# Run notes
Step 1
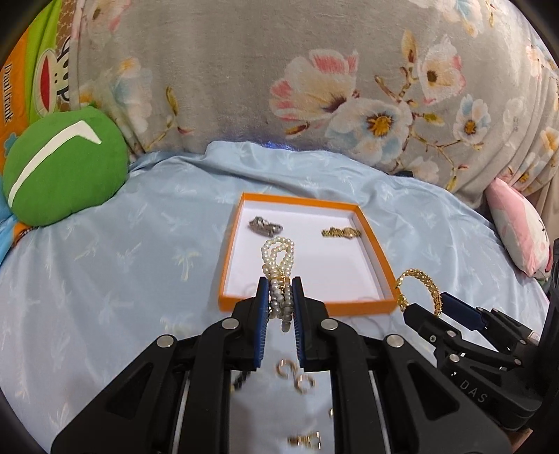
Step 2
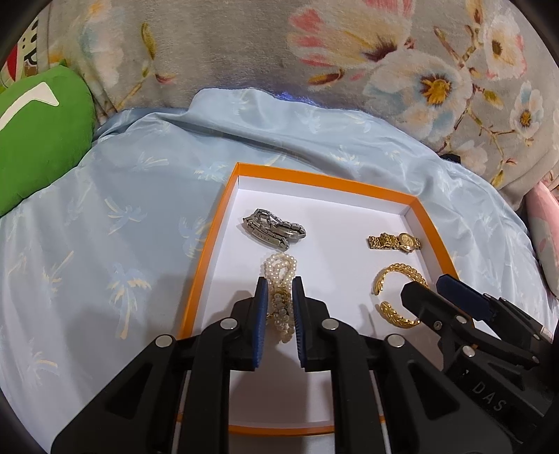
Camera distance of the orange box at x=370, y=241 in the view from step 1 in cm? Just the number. 30.8
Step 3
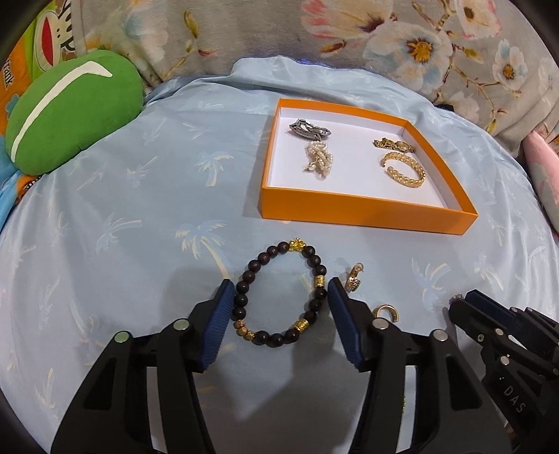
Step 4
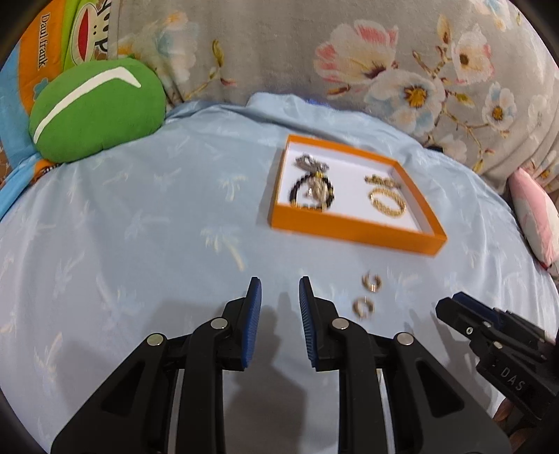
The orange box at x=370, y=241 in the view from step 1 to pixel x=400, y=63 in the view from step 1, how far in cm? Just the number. 38.7
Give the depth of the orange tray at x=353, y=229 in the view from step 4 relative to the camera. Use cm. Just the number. 19.8
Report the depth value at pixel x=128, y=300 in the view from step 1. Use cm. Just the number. 19.1
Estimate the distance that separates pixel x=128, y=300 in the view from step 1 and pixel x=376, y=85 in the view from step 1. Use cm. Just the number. 56.5
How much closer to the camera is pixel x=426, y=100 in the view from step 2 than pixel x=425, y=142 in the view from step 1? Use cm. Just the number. 18.8
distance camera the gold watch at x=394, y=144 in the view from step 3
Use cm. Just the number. 24.7
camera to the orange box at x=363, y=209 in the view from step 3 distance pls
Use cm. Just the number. 14.7
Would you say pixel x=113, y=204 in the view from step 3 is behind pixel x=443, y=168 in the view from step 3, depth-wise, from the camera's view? No
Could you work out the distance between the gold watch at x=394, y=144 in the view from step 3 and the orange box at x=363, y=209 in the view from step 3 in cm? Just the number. 17.0
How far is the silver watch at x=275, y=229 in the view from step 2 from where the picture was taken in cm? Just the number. 16.9
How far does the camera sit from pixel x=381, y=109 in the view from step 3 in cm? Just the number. 29.7
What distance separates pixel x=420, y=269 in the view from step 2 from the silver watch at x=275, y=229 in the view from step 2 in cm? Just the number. 14.9
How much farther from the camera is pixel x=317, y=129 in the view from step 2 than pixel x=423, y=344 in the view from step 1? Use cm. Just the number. 7.7
